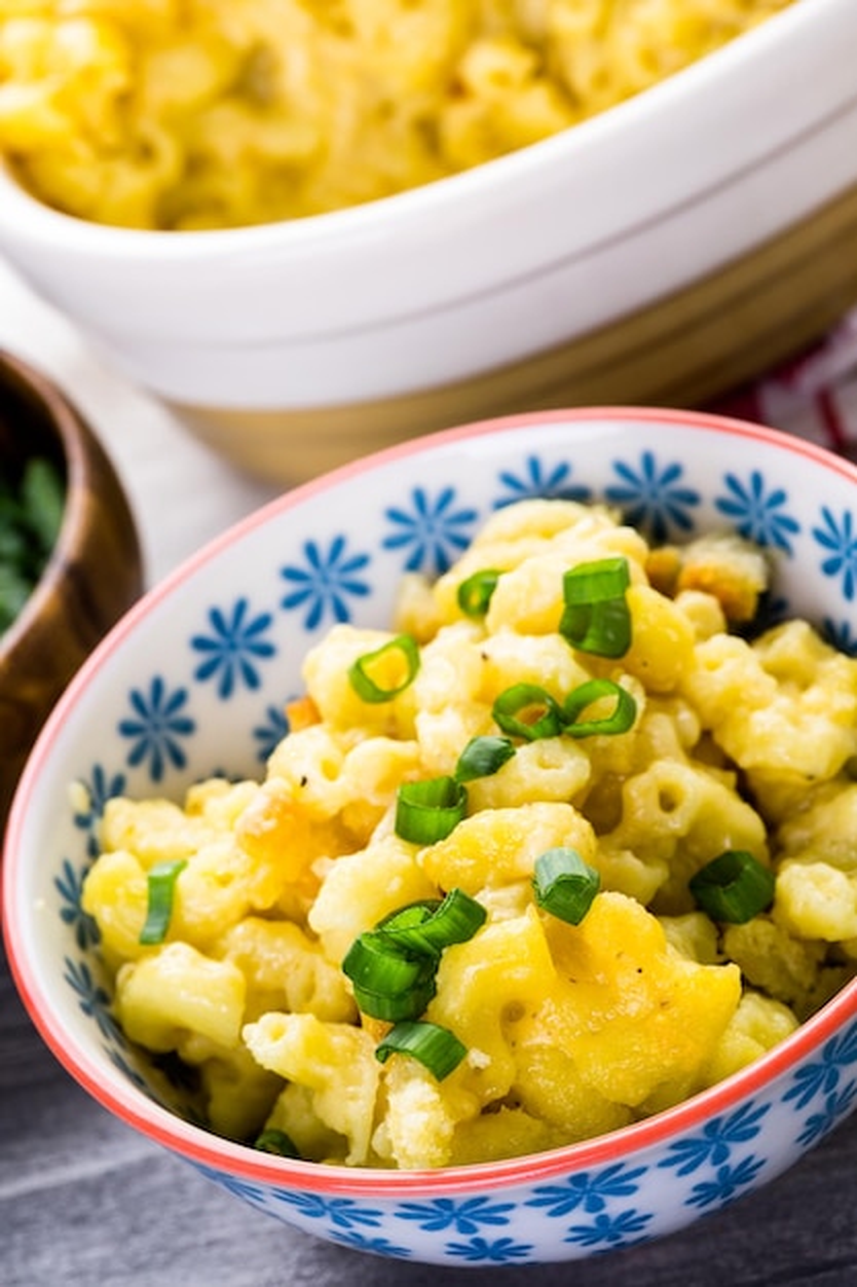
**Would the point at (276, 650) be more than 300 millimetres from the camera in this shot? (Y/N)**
Y.

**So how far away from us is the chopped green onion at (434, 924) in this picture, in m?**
About 0.367 metres.

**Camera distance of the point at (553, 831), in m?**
About 0.373 metres.

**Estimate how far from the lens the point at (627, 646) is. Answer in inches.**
About 15.7 inches.

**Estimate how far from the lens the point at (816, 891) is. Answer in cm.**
About 37.5 centimetres.

